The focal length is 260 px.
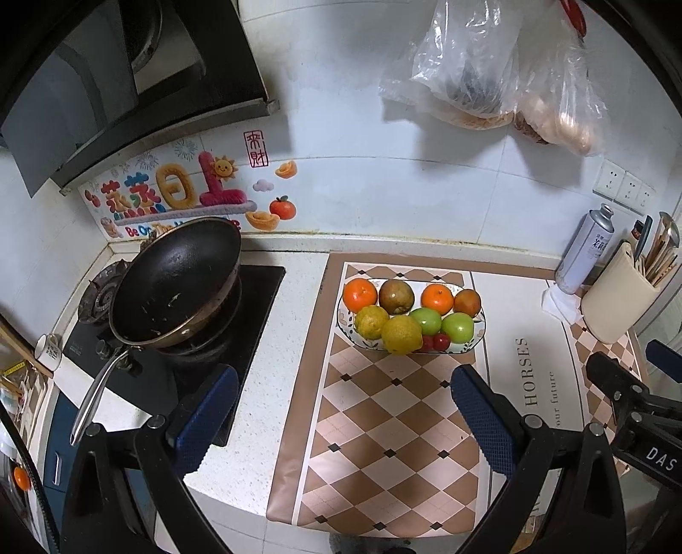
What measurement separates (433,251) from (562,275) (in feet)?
1.163

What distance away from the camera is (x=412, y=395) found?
0.388 m

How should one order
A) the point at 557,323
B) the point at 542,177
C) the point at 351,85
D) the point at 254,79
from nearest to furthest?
the point at 254,79
the point at 351,85
the point at 542,177
the point at 557,323

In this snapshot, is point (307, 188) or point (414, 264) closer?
point (307, 188)

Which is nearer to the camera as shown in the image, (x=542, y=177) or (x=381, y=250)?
(x=542, y=177)

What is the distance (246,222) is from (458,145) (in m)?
0.502

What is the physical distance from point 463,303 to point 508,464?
1.345 feet

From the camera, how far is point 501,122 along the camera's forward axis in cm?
29.4

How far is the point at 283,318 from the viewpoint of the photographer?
504 mm

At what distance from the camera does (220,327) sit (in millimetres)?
422

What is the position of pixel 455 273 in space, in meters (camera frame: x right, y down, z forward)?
(0.254, -0.036, 0.551)

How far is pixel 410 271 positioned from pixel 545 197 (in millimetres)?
360

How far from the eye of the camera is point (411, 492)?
285 millimetres

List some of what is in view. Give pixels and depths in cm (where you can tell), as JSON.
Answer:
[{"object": "white patterned plate", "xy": [477, 343], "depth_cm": 40.6}, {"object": "spray can", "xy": [586, 252]}, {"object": "black pan", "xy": [174, 283], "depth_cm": 49.4}, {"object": "cream utensil holder", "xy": [615, 293]}]

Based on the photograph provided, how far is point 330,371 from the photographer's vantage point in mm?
426

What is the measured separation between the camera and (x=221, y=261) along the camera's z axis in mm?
485

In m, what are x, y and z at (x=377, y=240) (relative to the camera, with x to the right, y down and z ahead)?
(0.078, -0.110, 0.576)

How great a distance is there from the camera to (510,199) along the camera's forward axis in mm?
440
